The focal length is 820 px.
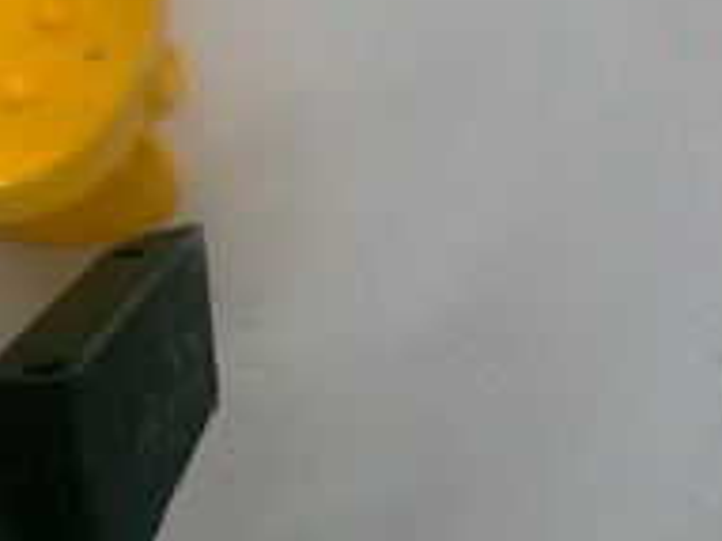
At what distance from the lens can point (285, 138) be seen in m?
0.202

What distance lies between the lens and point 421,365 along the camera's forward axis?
0.175 m

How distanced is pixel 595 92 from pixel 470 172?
0.151ft

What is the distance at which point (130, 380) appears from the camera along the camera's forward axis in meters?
0.087

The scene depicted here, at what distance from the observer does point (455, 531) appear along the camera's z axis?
158 mm

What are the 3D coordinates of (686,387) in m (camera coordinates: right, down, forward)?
(0.073, 0.026, 0.176)

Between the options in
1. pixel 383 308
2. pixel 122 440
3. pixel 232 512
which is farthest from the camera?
pixel 383 308

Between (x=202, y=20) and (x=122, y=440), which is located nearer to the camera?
(x=122, y=440)

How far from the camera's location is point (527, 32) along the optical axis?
227mm

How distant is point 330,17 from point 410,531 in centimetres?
13.6

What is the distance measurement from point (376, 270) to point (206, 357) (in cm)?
8.1

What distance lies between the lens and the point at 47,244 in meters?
0.182

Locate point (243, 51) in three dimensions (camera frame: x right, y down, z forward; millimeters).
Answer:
(-29, -56, 215)

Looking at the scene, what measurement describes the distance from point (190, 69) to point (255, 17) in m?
0.024

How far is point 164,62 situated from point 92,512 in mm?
99

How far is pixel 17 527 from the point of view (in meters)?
0.078

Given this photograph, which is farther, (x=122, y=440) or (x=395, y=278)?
(x=395, y=278)

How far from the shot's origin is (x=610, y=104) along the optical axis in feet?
0.709

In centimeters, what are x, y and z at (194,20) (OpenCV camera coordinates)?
(-4.2, -6.4, 21.9)

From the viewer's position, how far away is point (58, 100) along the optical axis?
0.176 meters

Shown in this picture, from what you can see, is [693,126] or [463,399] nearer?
[463,399]

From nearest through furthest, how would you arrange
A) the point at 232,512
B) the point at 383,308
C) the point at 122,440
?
the point at 122,440 < the point at 232,512 < the point at 383,308

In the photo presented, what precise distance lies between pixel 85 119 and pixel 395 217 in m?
0.070
